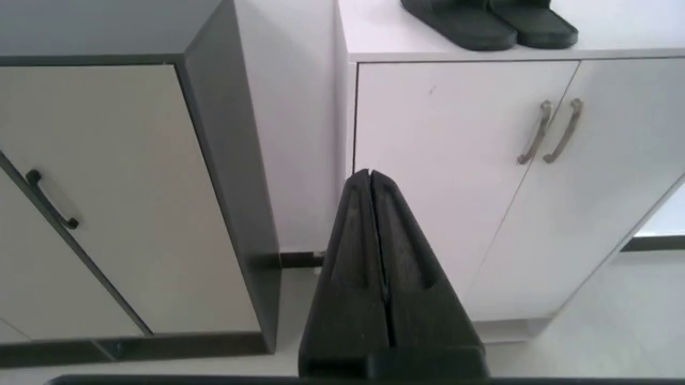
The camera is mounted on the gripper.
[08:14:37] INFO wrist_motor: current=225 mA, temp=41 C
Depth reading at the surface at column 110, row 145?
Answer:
35.6 cm
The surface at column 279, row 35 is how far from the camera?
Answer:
56.4 cm
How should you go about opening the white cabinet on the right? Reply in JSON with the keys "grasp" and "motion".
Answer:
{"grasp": "one of the metal handles", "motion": "pull gently outward, letting the door swing on its hinges"}
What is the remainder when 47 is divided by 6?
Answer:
It's 5.
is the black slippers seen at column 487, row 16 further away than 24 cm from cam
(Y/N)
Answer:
Y
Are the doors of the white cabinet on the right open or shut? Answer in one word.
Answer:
Shut
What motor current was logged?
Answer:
225 mA
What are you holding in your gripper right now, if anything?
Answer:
Nothing, it's empty.
